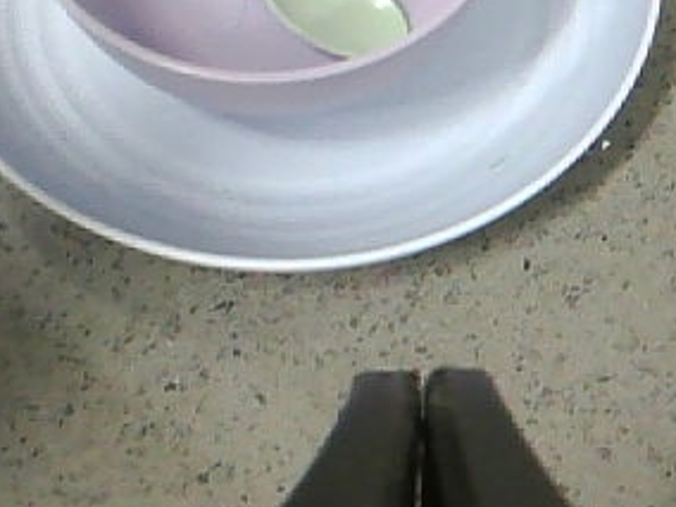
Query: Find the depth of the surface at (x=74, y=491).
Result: 29.5 centimeters
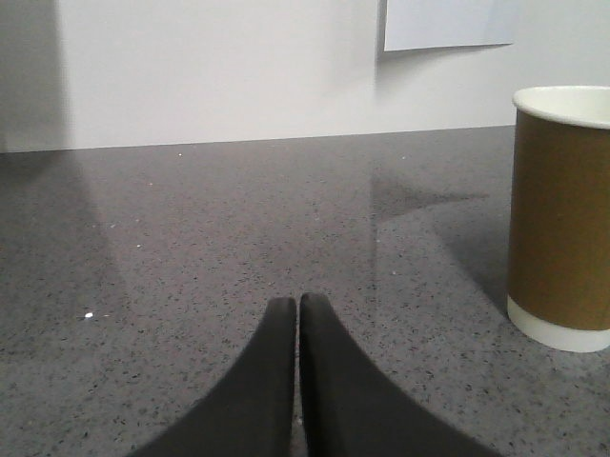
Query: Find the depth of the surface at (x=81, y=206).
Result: 45.8 centimeters
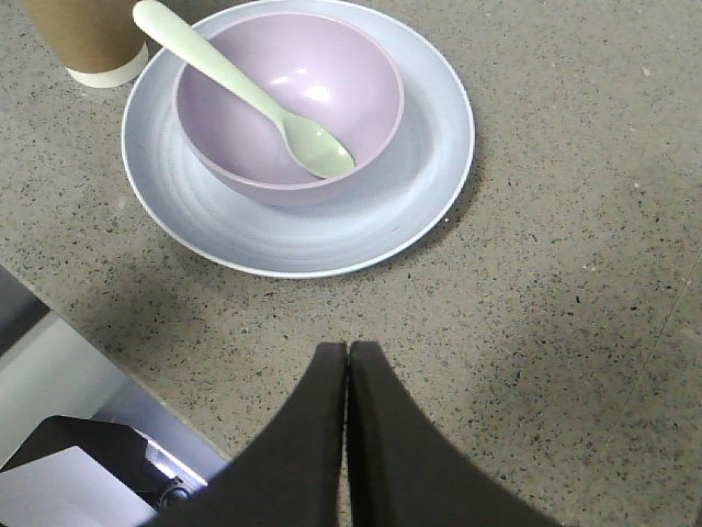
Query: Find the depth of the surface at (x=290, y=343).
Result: 29.5 centimeters
